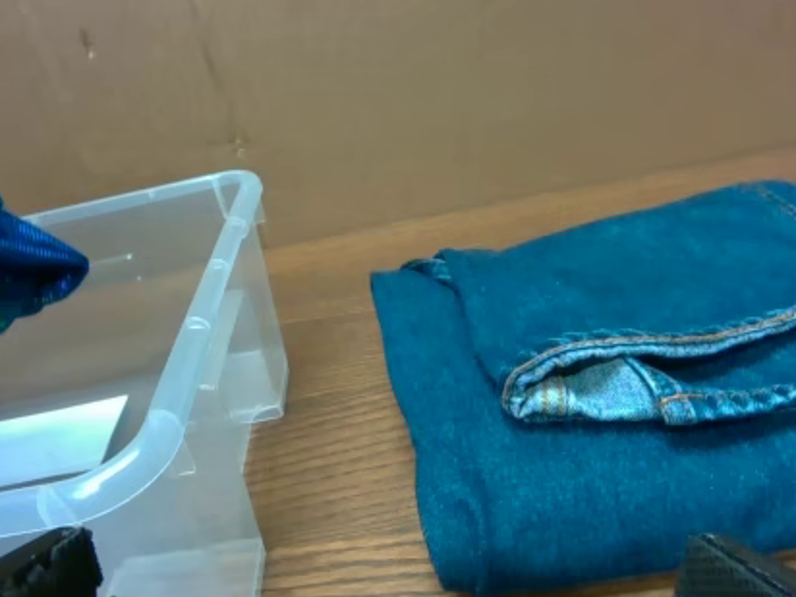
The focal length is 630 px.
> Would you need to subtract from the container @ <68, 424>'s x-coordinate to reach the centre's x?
no
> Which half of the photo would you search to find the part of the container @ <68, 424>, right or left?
left
